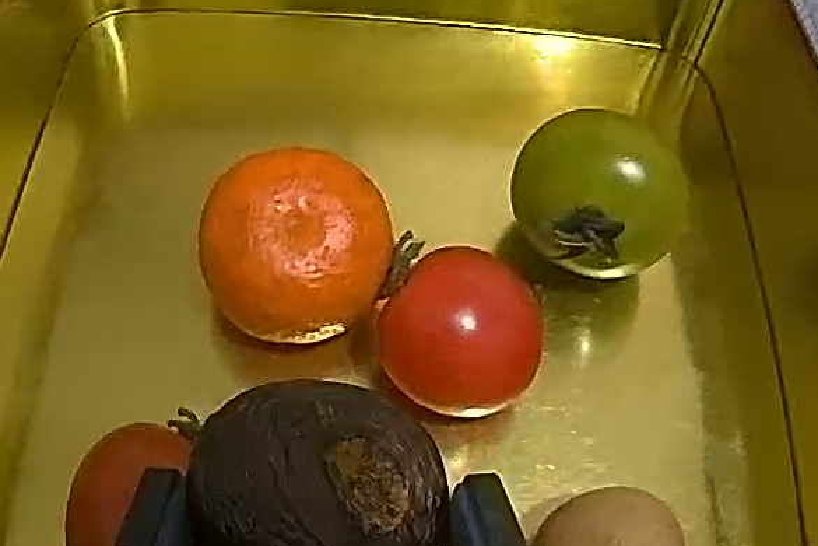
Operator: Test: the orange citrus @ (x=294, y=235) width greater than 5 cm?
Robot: Nope
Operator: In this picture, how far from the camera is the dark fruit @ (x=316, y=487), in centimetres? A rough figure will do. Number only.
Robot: 11
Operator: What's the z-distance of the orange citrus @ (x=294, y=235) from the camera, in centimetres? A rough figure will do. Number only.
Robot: 16
